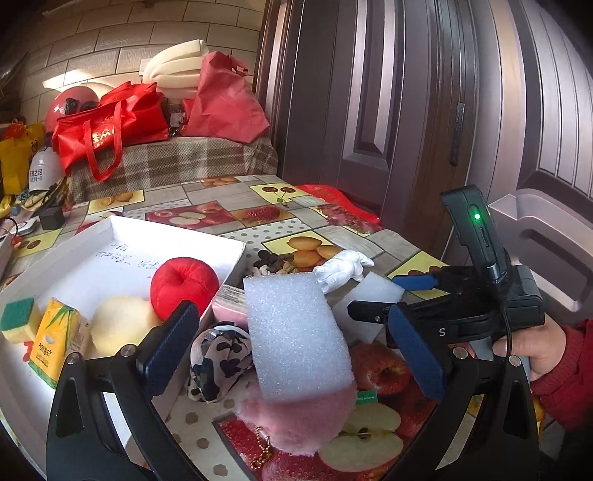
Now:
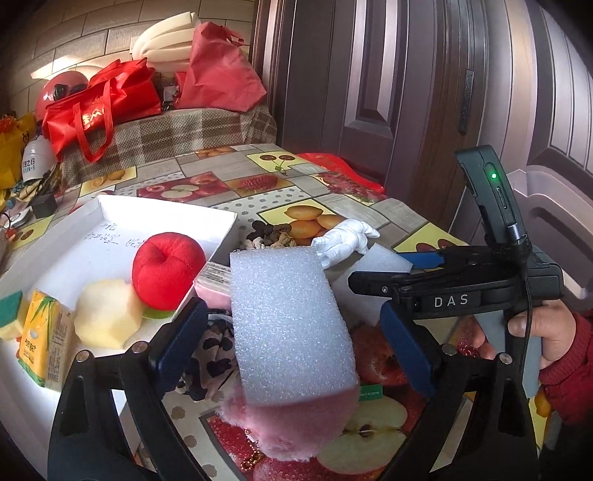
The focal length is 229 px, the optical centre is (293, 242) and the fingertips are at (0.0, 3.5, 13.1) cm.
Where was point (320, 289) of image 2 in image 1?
[320, 306]
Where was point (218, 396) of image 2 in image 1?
[229, 403]
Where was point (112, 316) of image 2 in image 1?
[130, 330]
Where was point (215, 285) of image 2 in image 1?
[231, 304]
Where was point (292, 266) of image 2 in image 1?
[296, 288]
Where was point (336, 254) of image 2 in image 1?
[335, 281]
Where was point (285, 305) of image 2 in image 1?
[292, 320]
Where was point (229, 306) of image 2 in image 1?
[243, 320]
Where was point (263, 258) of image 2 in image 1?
[272, 282]
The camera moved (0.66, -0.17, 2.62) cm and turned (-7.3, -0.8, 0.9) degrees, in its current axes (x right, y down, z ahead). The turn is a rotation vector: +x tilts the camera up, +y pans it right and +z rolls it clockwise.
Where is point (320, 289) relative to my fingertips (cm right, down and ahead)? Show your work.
Same point in image 1: (320, 306)
Lens distortion: too large to triangulate
Depth: about 11.9 cm
Right of the camera = (x - centre x) * depth / focal length = (320 - 293) * 11.9 / 229 = 1.4 cm
Down from the camera = (y - centre y) * depth / focal length = (289 - 242) * 11.9 / 229 = 2.4 cm
From the fingertips = (right, down, depth) - fingertips = (1.4, 2.4, 11.9) - (0.0, 3.5, 13.1) = (1.4, -1.1, -1.2) cm
Between the fingers? maybe
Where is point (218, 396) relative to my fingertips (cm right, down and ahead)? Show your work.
Same point in image 1: (229, 403)
Lens distortion: too large to triangulate
Depth: about 11.9 cm
Right of the camera: about -4.9 cm
Down from the camera: about 10.1 cm
From the fingertips = (right, down, depth) - fingertips = (-4.9, 10.1, 11.9) - (0.0, 3.5, 13.1) = (-4.9, 6.6, -1.2) cm
Between the fingers? no
